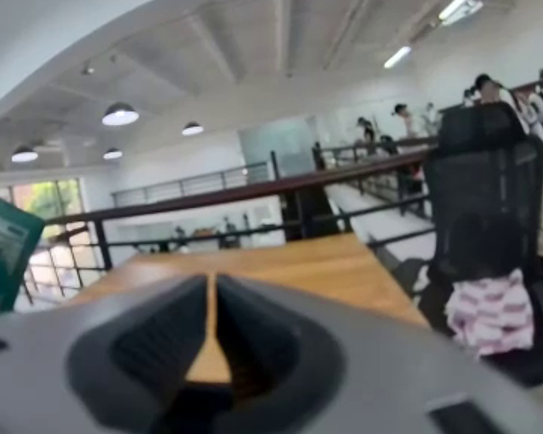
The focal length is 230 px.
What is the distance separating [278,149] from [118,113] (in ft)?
14.797

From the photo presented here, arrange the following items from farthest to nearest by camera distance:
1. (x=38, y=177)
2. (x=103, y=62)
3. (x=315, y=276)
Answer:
(x=38, y=177)
(x=103, y=62)
(x=315, y=276)

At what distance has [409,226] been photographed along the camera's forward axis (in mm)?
2545

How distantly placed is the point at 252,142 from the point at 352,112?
2897mm

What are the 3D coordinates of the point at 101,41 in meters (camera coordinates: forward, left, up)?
(0.901, 1.053, 1.114)

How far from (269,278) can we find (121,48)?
4.340 metres

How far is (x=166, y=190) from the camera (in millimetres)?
6300

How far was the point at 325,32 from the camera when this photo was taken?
389.7 centimetres

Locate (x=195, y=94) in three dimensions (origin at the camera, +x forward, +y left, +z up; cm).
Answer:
(543.3, 202.3, 340.8)

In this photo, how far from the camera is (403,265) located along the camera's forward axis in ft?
2.878

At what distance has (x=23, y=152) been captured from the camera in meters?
2.681

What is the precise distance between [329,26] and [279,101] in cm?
245.8

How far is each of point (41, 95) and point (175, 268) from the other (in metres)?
5.403

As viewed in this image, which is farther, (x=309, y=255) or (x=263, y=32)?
(x=263, y=32)

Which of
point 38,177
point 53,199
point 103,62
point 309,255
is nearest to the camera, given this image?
point 309,255

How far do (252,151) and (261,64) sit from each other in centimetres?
241.7

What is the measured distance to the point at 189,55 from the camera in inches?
144.44

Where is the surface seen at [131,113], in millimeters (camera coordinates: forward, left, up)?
(2594, 1967, 1445)

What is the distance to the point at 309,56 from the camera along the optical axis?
4.928 metres

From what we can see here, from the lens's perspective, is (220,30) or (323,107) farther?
(323,107)

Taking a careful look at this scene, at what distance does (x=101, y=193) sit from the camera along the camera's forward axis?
19.449 feet

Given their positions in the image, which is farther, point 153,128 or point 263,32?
point 153,128

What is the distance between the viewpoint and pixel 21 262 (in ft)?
0.446
